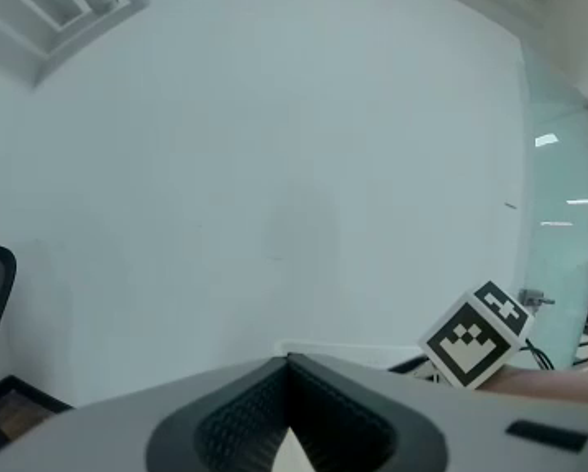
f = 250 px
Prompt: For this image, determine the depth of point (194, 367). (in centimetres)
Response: 82.3 centimetres

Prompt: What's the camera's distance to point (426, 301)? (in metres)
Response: 0.918 metres

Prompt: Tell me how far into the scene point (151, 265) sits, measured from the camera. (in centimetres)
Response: 79.6 centimetres

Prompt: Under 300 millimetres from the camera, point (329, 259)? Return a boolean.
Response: false

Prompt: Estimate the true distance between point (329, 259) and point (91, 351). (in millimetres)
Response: 1010 millimetres

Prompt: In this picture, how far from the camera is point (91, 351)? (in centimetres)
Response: 77.4 centimetres

